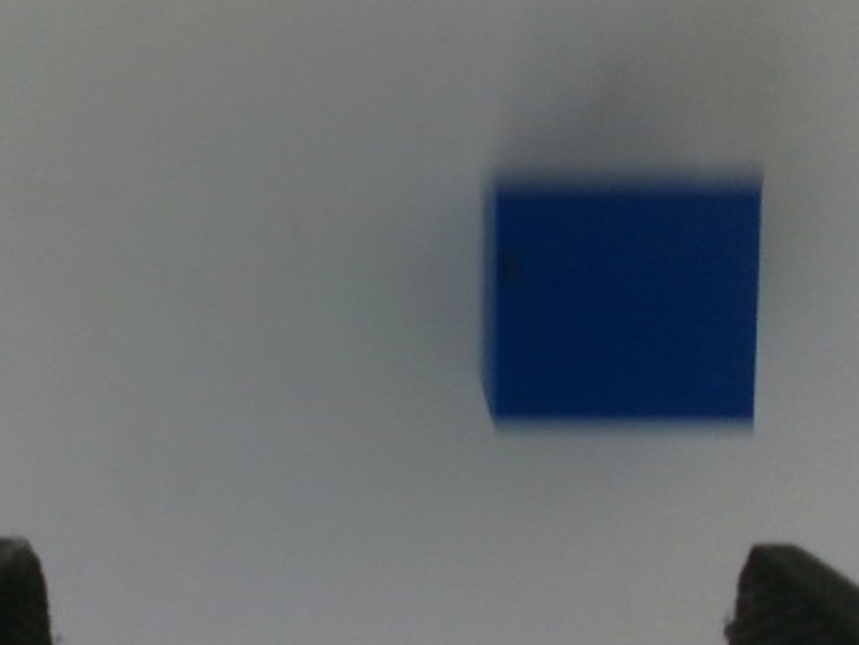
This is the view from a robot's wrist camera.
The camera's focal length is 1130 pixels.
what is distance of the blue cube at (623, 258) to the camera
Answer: Close to 21.3 cm.
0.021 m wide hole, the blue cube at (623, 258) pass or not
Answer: no
